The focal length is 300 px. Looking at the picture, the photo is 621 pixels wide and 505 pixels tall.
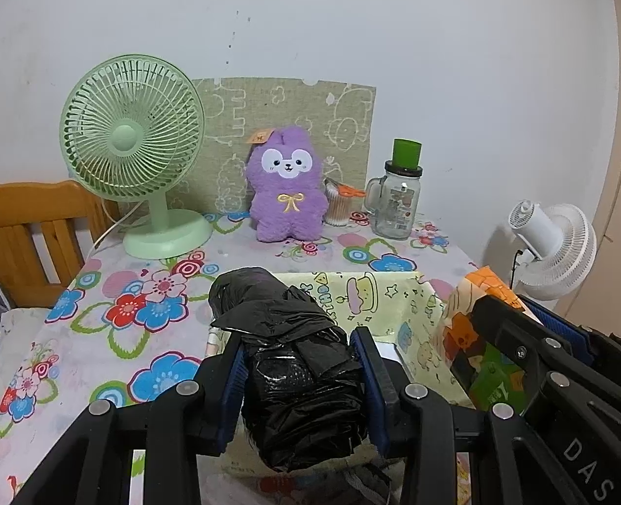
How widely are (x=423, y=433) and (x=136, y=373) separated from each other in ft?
0.99

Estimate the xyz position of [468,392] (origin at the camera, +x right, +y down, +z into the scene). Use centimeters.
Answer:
(9.2, 8.1, 14.3)

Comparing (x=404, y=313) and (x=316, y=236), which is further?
(x=316, y=236)

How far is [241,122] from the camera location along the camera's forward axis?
1.780ft

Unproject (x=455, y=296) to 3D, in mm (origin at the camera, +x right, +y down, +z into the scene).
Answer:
(74, 22, 139)

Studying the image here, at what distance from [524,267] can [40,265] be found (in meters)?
1.32

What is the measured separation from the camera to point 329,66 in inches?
20.23

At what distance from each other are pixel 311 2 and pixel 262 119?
0.27 m

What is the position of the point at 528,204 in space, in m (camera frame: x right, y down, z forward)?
(0.555, -0.122, 0.612)

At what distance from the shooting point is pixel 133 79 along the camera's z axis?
288 millimetres

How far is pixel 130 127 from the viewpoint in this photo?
307 mm

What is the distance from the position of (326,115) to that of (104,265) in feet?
1.65

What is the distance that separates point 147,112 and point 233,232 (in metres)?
0.28

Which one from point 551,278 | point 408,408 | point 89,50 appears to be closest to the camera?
point 408,408

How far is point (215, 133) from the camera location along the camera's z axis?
54.3cm

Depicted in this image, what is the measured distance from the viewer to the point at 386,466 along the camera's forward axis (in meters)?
0.18

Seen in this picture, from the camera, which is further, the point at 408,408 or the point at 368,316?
the point at 368,316

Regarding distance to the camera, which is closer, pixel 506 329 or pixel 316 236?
pixel 506 329

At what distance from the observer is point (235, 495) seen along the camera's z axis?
0.17 m

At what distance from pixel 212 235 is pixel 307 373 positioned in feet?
1.59

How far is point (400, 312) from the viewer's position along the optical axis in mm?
302

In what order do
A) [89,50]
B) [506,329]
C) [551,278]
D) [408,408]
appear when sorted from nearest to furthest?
[408,408] < [506,329] < [89,50] < [551,278]

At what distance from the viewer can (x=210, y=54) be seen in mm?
459
